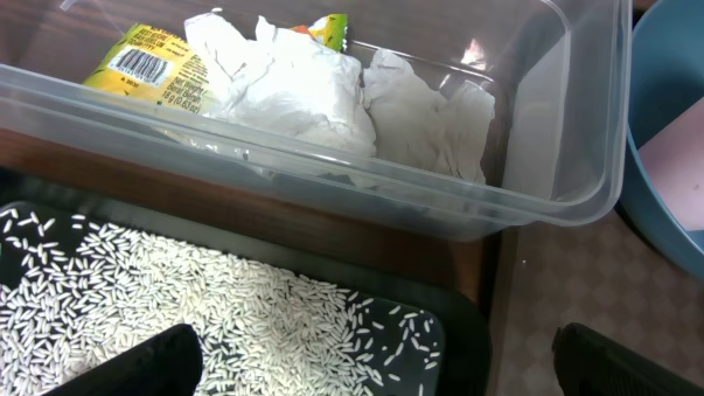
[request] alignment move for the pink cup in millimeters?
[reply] 149 right, 18 up
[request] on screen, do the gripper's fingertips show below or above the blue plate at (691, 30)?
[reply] below
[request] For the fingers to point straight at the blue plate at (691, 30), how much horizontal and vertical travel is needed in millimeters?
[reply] 206 right, 70 up
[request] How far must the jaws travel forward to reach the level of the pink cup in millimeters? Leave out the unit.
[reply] 99
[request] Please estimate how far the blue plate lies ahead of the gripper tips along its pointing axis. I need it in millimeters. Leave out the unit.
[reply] 201
